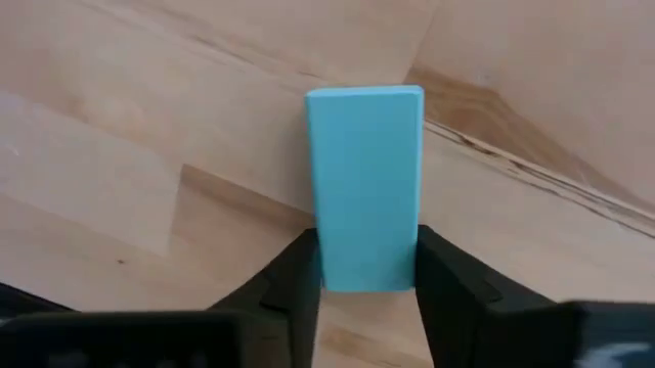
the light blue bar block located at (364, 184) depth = 8.8 cm.
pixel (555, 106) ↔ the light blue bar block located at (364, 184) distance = 5.2 cm.
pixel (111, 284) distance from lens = 13.2 cm.
